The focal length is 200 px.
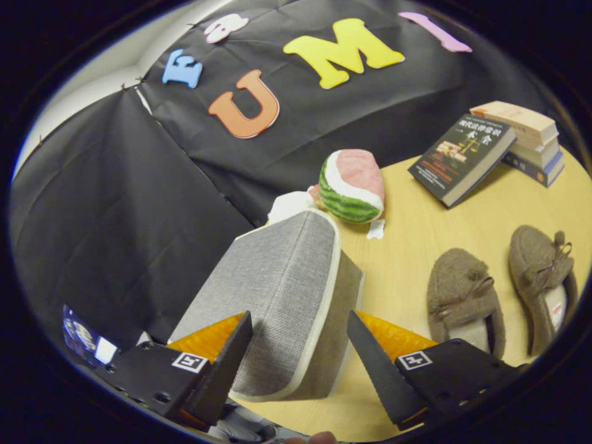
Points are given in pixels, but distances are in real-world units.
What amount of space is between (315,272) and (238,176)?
2.869ft

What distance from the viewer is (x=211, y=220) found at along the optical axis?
0.966 metres

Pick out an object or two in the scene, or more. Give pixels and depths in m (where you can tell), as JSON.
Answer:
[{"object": "shoes", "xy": [467, 286]}, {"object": "closed storage box", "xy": [281, 302], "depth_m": 0.156}]

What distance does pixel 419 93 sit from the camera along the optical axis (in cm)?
42.1

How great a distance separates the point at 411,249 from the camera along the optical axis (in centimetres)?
30.1

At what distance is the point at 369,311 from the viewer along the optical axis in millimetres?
264

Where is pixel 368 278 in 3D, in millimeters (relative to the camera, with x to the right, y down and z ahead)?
(125, 113, 317)

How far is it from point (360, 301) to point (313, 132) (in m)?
0.673

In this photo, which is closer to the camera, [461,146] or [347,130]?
[461,146]

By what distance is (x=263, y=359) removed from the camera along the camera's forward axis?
0.381 feet

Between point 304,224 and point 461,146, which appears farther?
point 461,146

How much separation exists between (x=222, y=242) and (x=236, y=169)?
426 millimetres

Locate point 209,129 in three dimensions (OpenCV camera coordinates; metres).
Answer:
(-0.432, -0.521, 0.811)

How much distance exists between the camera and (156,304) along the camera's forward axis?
2.294ft

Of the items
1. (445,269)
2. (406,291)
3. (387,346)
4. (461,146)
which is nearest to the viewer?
(387,346)

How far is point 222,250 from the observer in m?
0.980

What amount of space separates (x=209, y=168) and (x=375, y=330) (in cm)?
106.6

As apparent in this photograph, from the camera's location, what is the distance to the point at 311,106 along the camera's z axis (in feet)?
2.022
